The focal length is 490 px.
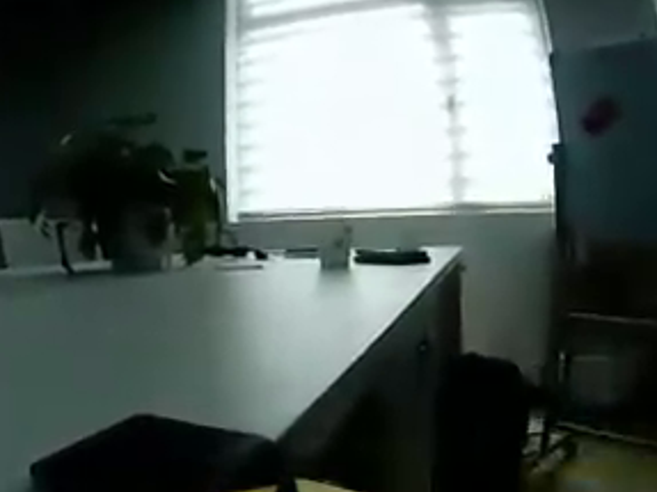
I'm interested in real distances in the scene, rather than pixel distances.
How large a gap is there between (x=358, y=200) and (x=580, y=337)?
3.885ft

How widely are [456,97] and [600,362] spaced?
1.28 m

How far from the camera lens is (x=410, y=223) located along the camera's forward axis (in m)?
2.09

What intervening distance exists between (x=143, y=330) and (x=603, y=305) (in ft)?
4.50

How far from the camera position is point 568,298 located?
136.1cm

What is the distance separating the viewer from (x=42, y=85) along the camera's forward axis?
272.9 cm

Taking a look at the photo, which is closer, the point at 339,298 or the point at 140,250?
the point at 339,298

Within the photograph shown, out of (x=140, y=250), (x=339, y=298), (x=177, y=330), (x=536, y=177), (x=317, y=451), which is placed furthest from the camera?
(x=536, y=177)

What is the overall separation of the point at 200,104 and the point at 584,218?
6.210 ft

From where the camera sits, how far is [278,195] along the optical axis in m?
2.33

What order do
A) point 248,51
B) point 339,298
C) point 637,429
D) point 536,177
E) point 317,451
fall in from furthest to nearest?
point 248,51
point 536,177
point 637,429
point 339,298
point 317,451

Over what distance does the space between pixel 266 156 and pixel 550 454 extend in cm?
181.6

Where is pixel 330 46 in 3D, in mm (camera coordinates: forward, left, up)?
(2224, -25, 967)

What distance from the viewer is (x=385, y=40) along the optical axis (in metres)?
2.14

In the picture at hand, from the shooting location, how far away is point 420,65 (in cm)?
209.0

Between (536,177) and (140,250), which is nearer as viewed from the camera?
(140,250)

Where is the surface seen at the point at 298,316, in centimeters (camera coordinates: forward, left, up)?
(37.5, 2.3, -5.5)

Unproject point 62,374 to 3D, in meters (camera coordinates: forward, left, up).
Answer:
(0.210, 0.131, -0.064)

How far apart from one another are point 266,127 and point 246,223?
1.614 ft

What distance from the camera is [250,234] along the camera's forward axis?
7.573 feet

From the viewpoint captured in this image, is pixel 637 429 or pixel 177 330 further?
pixel 637 429

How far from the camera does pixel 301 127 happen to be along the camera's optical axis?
228.8cm

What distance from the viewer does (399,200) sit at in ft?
7.05
